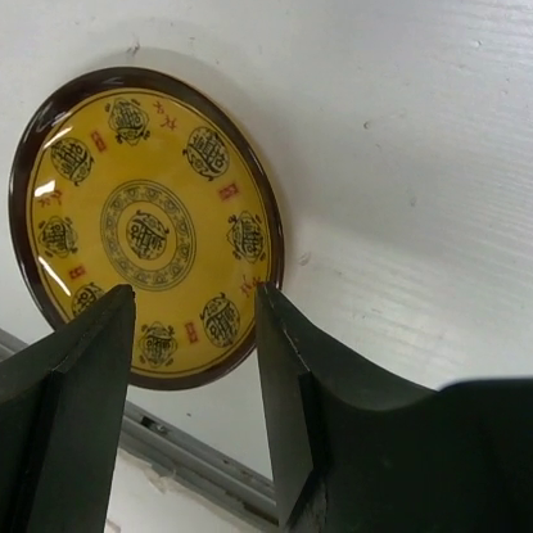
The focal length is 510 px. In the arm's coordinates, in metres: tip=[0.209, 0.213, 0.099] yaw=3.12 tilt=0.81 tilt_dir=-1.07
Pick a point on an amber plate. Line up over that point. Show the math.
Amber plate: pixel (139, 186)
Where the gripper would land: (274, 248)
Error right in the picture: about -0.068 m
Error up in the picture: about 0.023 m
Picture right, in the arm's axes = (cos(yaw), sin(yaw)) = (cos(3.12), sin(3.12)) = (-1.000, 0.022)
Picture up, in the arm's axes = (-sin(yaw), cos(yaw)) = (-0.022, -1.000)
Move = error right * picture right + error up * picture up = -0.068 * (-1.000, 0.022) + 0.023 * (-0.022, -1.000) = (0.067, -0.024) m
Goal = tip + move = (0.209, 0.213) + (0.067, -0.024) = (0.276, 0.189) m
Length of the move = sqrt(0.067^2 + (-0.024)^2) = 0.071 m
Lined up already (within 0.02 m)? 0.071 >= 0.02, so no
